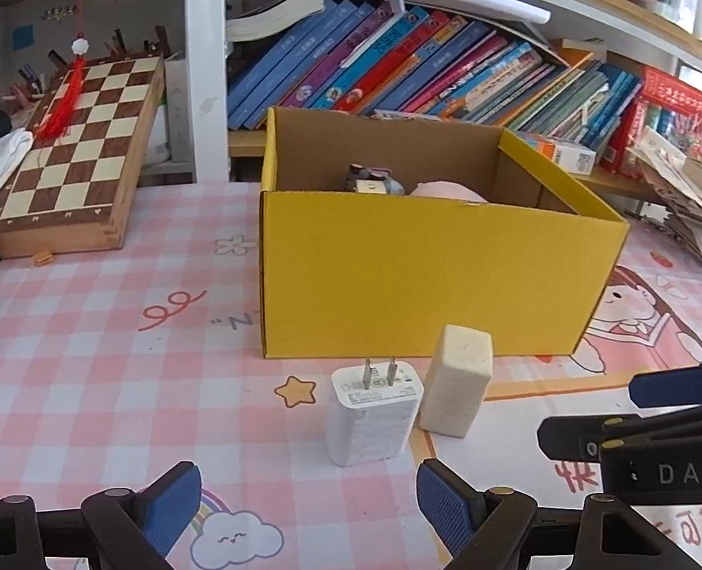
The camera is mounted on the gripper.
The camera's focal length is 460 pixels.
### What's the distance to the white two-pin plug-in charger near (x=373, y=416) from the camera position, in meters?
Approximately 0.218 meters

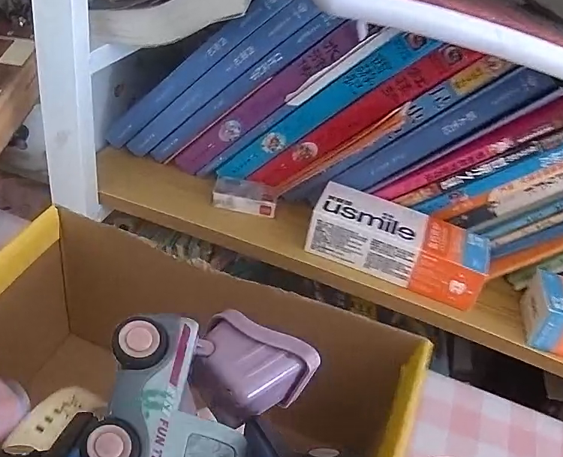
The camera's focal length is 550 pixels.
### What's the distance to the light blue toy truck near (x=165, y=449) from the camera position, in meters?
Approximately 0.111 meters

